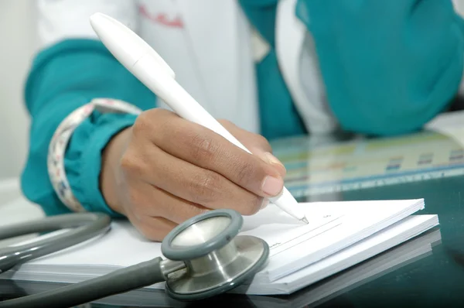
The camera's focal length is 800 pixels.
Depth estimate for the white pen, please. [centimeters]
36.7 centimetres or so.
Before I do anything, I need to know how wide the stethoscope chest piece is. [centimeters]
About 4.0 centimetres, judging by the image.
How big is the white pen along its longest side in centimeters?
Somewhere around 13.8 centimetres.
